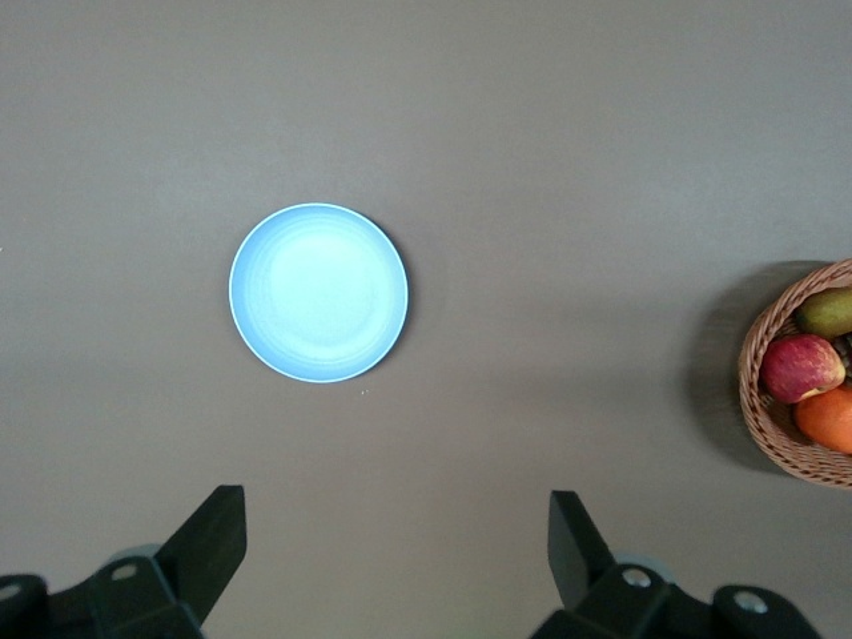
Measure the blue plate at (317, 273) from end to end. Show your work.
Real span ≈ 19.9 cm
Edge pixels: (318, 204), (318, 382)
Apparent span = 382 − 204 = 178 px
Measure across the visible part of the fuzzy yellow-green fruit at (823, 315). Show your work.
Real span ≈ 4.8 cm
Edge pixels: (823, 290), (823, 337)
Apparent span = 337 − 290 = 47 px
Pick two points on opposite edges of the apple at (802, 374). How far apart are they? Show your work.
Real span ≈ 6.3 cm
Edge pixels: (789, 336), (811, 396)
Apparent span = √((811 − 789)² + (396 − 336)²) = 64 px
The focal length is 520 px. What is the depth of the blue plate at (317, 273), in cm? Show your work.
Distance = focal length × real span / apparent span = 520 × 19.9 / 178 = 58.1 cm
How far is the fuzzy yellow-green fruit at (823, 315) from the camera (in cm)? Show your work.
Distance = focal length × real span / apparent span = 520 × 4.8 / 47 = 53.1 cm
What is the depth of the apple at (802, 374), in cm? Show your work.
Distance = focal length × real span / apparent span = 520 × 6.3 / 64 = 51.2 cm
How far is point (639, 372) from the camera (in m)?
0.595
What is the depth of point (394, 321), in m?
0.577
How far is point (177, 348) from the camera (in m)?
0.610
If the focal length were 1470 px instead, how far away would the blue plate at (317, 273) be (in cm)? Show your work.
Distance = focal length × real span / apparent span = 1470 × 19.9 / 178 = 164.3 cm
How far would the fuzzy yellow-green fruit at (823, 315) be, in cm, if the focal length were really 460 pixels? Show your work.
Distance = focal length × real span / apparent span = 460 × 4.8 / 47 = 47.0 cm
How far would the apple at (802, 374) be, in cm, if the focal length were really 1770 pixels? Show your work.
Distance = focal length × real span / apparent span = 1770 × 6.3 / 64 = 174.2 cm
